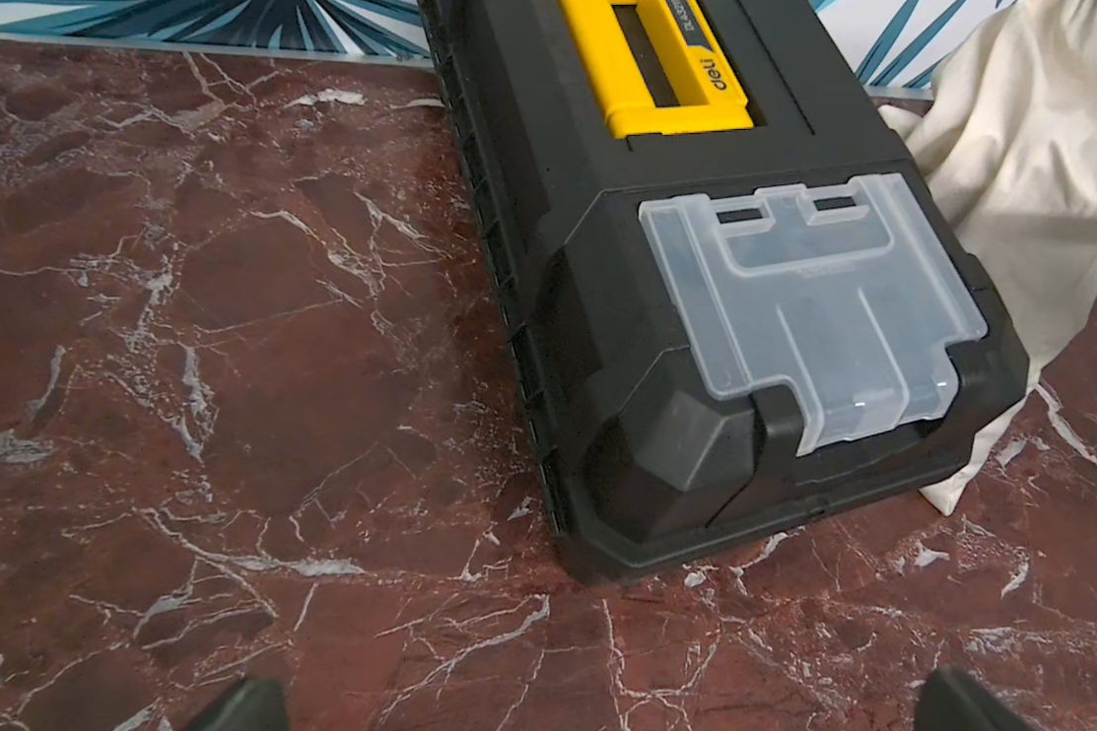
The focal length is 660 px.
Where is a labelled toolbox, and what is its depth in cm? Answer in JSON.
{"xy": [768, 350], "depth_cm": 24.1}
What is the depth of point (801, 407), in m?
0.233
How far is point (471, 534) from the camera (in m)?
0.366
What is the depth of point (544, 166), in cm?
28.3
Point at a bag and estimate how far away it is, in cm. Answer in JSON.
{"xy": [1030, 145], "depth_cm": 29.8}
